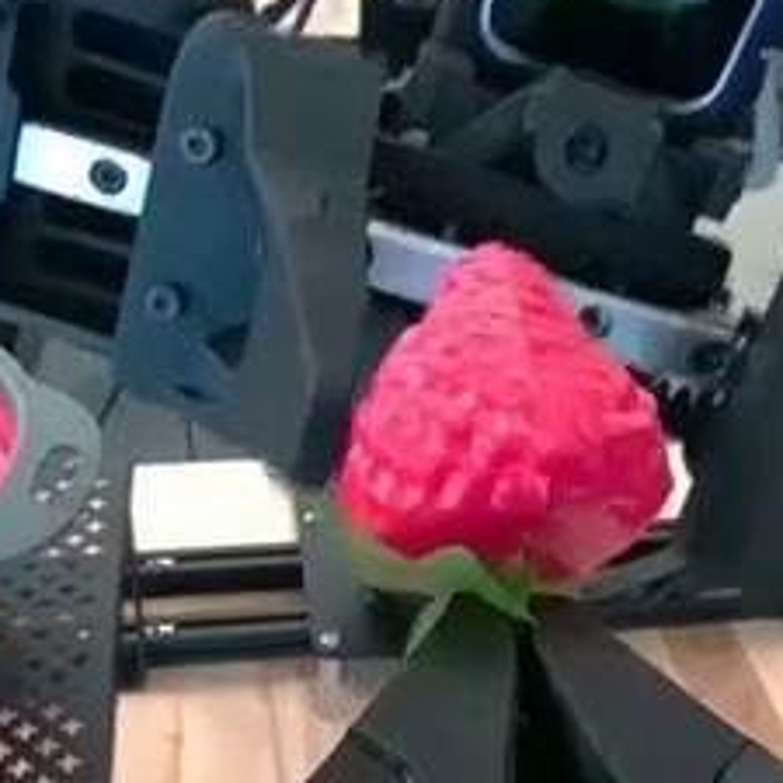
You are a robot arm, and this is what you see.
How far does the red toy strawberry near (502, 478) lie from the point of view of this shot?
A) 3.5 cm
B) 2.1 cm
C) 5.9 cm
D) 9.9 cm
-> D) 9.9 cm
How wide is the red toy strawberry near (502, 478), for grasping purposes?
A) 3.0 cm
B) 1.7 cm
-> A) 3.0 cm
